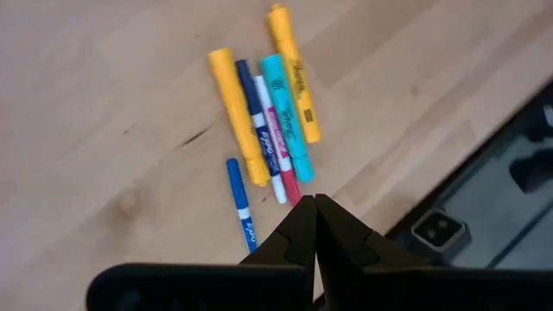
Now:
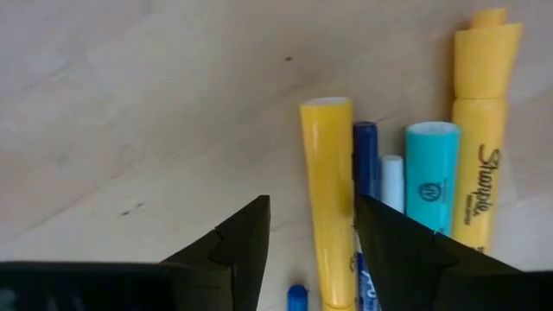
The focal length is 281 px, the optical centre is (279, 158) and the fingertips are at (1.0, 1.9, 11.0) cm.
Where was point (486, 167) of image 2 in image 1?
[296, 69]
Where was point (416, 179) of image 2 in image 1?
[269, 80]
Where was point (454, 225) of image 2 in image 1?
[293, 100]
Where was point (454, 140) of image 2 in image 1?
[278, 58]
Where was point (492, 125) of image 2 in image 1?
[290, 50]
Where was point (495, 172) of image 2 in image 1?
[302, 71]
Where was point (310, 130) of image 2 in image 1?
[215, 64]
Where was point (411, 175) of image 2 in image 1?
[267, 80]
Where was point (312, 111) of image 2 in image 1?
[214, 56]
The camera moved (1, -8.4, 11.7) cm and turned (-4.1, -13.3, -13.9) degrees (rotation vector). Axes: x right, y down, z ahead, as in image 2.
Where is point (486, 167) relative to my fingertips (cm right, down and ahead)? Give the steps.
Same point in image 1: (296, 69)
Lens distortion: small
With the camera's turn undone = (296, 69) rotated by (4.1, 13.3, 13.9) degrees = (390, 57)
Parallax in y = 57 - 167 = -110 px
Pixels from centre = 57 - 158 = -101 px
Depth = (focal length * move down - pixels from centre * move ahead) / parallax = (281 * (-8.4) - (-101) * 11.7) / (-110) = (-2360.4 - (-1181.7)) / (-110) = -1178.7 / (-110) = 10.7 cm
Right of the camera = (x - centre x) * depth / focal length = (486 - 279) * 10.7 / 281 = 7.9 cm
Down from the camera = (y - centre y) * depth / focal length = (167 - 158) * 10.7 / 281 = 0.3 cm
Offset = (right, down, depth) - fingertips = (7.9, 0.3, 10.7) - (1.0, 1.9, 11.0) = (6.9, -1.6, -0.3) cm
Is that point where the fingertips would close? no
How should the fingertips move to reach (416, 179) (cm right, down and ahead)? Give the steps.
Same point in image 1: (269, 80)
Lens distortion: small
With the camera's turn undone = (269, 80) rotated by (4.1, 13.3, 13.9) degrees = (358, 64)
Parallax in y = 64 - 179 = -115 px
Pixels from centre = 64 - 158 = -94 px
Depth = (focal length * move down - pixels from centre * move ahead) / parallax = (281 * (-8.4) - (-94) * 11.7) / (-115) = (-2360.4 - (-1099.8)) / (-115) = -1260.6 / (-115) = 11.0 cm
Right of the camera = (x - centre x) * depth / focal length = (416 - 279) * 11.0 / 281 = 5.4 cm
Down from the camera = (y - centre y) * depth / focal length = (179 - 158) * 11.0 / 281 = 0.8 cm
Offset = (right, down, depth) - fingertips = (5.4, 0.8, 11.0) - (1.0, 1.9, 11.0) = (4.4, -1.1, 0.0) cm
Is that point where the fingertips would close? maybe
